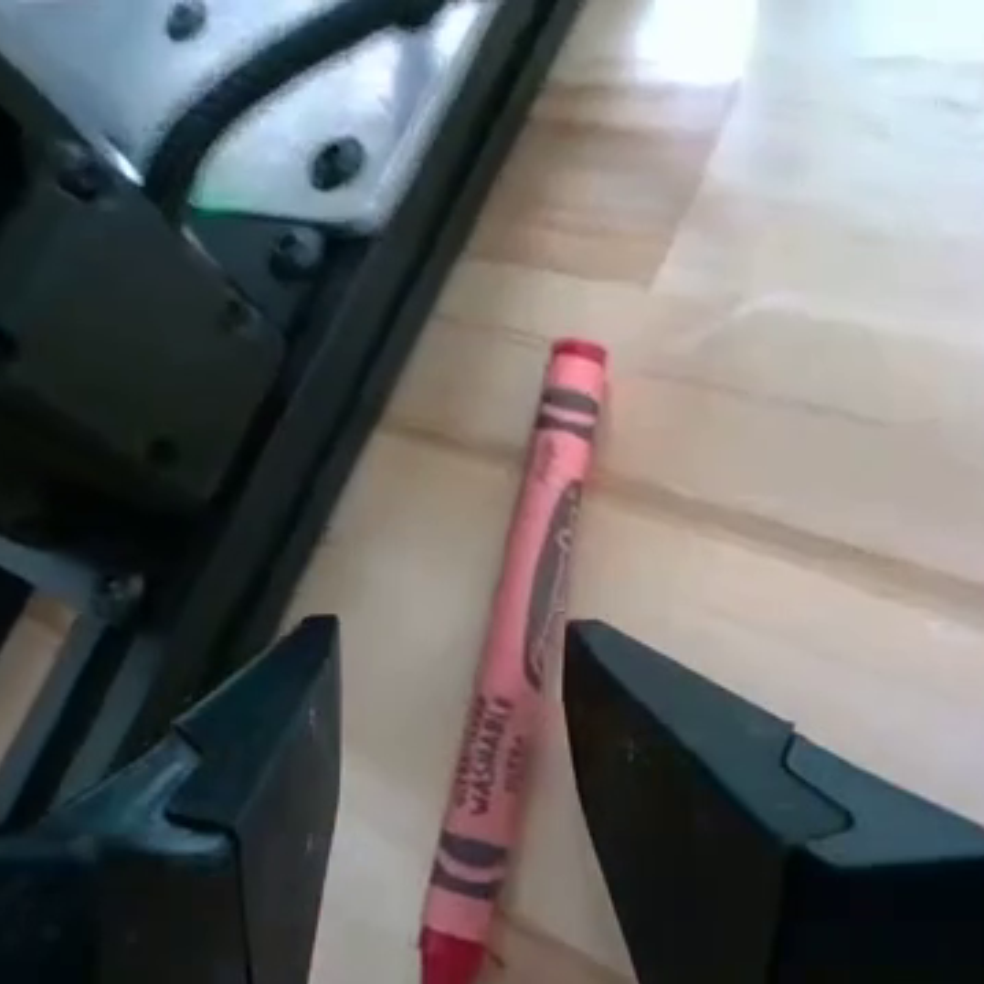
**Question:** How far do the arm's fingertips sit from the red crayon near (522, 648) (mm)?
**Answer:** It measures 14 millimetres.

